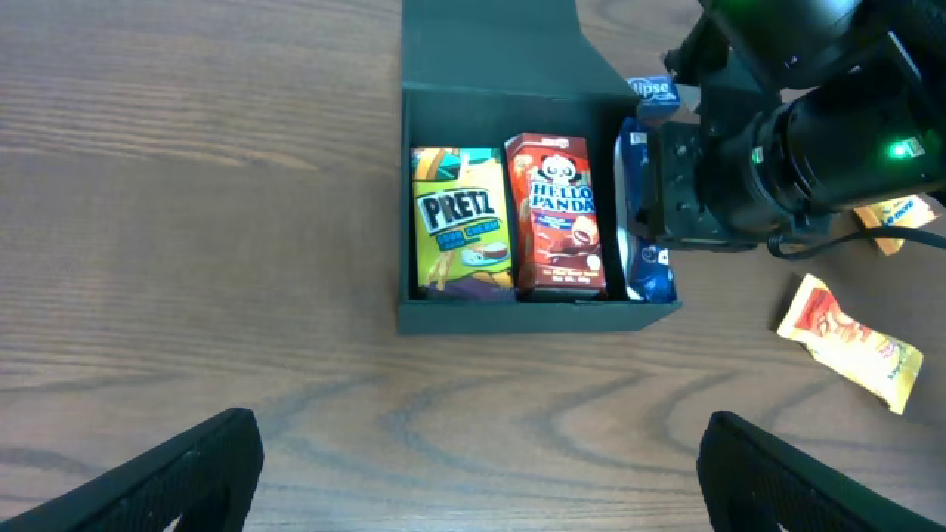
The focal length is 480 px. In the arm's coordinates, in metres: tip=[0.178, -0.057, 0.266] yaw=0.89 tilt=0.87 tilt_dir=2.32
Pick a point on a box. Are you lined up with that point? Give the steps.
Box: at (510, 76)
Going straight down, the gripper lands at: (411, 462)
Offset right in the image ≈ 0.063 m
Offset up in the image ≈ 0.306 m
Image right, in the arm's axes = (cos(yaw), sin(yaw)) = (cos(0.89), sin(0.89)) = (0.629, 0.777)
Image up, in the arm's axes = (-sin(yaw), cos(yaw)) = (-0.777, 0.629)
Move = offset right * image right + offset up * image up = 0.063 * (0.629, 0.777) + 0.306 * (-0.777, 0.629) = (-0.198, 0.241) m
Target = tip + move = (0.178, -0.057) + (-0.198, 0.241) = (-0.020, 0.184) m
Length of the move = sqrt((-0.198)^2 + 0.241^2) = 0.312 m
Lined up (within 0.02 m)? 0.312 >= 0.02, so no
